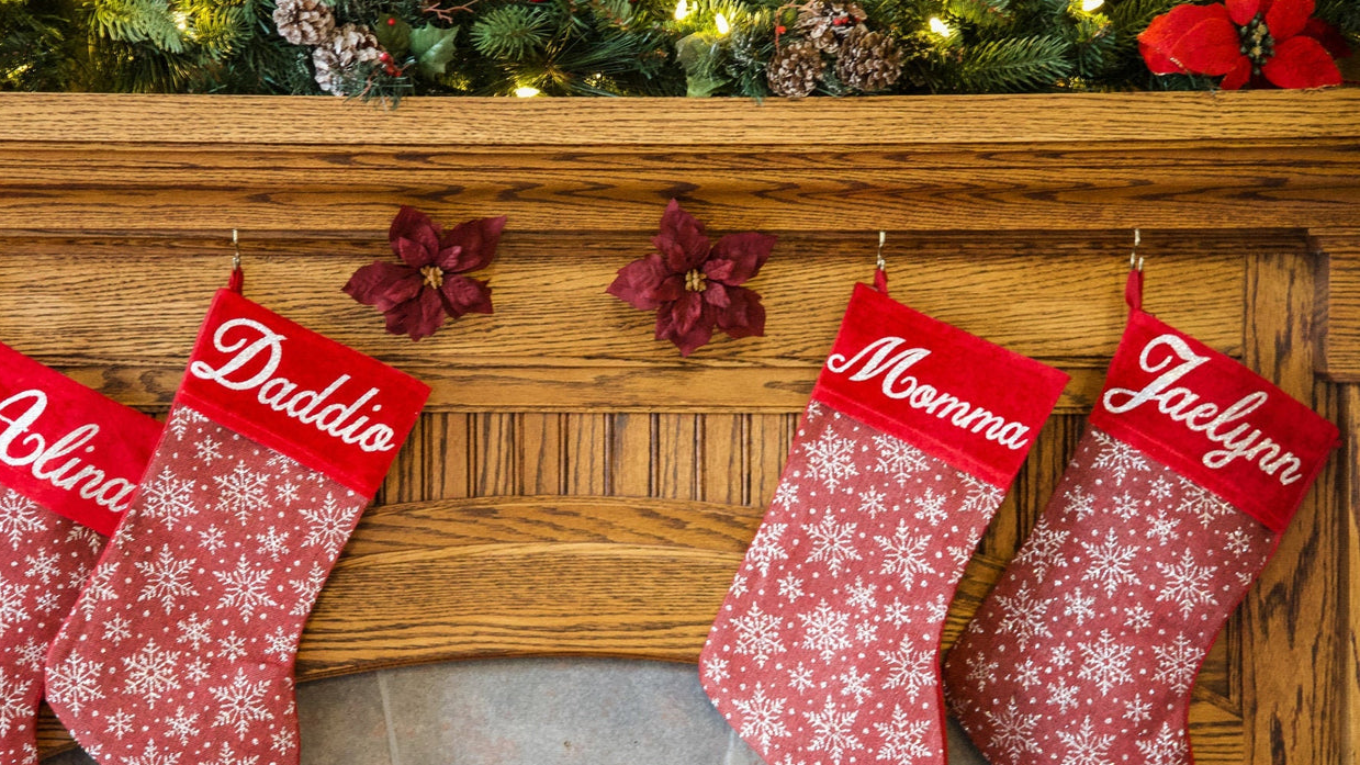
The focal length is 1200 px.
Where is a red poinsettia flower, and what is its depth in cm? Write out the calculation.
Location: (1251, 35)
Edges: (1139, 43), (1335, 29)
Size in pixels = √((1335 − 1139)² + (43 − 29)²) = 196 px
True size ≈ 15.0 cm
Depth = focal length × true size / size in pixels = 1200 × 15.0 / 196 = 91.8 cm
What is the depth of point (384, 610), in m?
1.027
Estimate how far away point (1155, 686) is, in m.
1.004
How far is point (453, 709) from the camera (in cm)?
105.2
